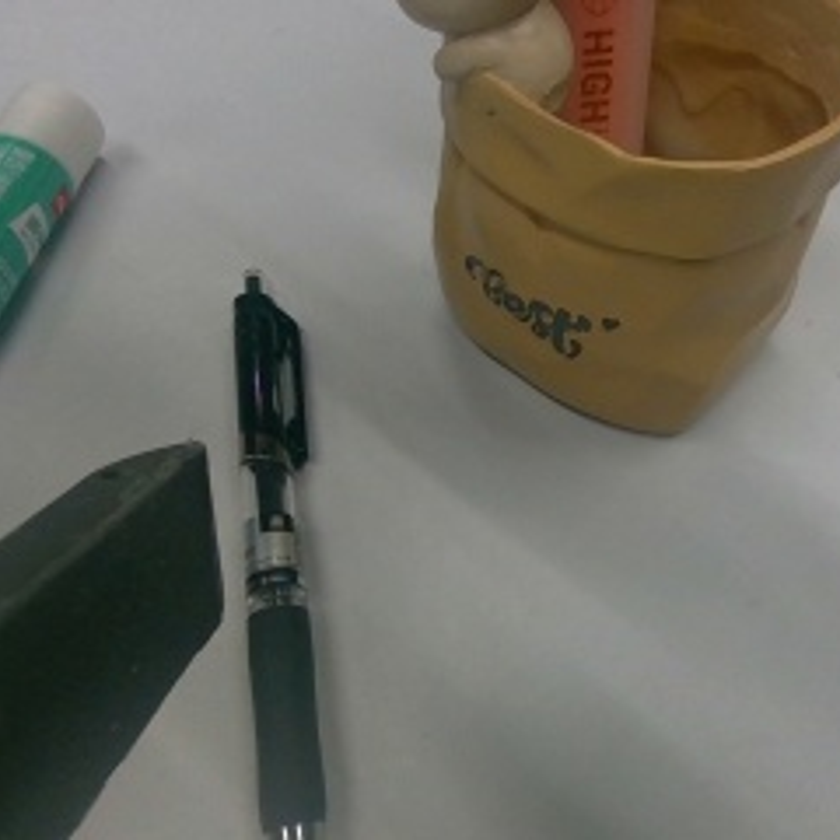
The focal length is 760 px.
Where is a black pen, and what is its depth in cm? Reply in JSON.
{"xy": [271, 341], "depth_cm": 18.5}
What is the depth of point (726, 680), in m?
0.145
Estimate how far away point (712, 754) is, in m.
0.138
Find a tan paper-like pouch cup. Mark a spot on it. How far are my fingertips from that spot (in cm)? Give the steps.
Where the fingertips would meet: pixel (573, 463), depth ≈ 11.2 cm
Tan paper-like pouch cup: pixel (621, 257), depth ≈ 13.1 cm
Forward = object depth - fingertip depth = 13.1 - 11.2 = 1.9 cm
Right of the fingertips ≈ 1.0 cm
Down from the fingertips ≈ -3.4 cm
Total distance = √(forward² + right² + down²) = √(1.9² + 1.0² + (-3.4)²) = 4.0 cm
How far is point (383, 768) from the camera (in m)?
0.138
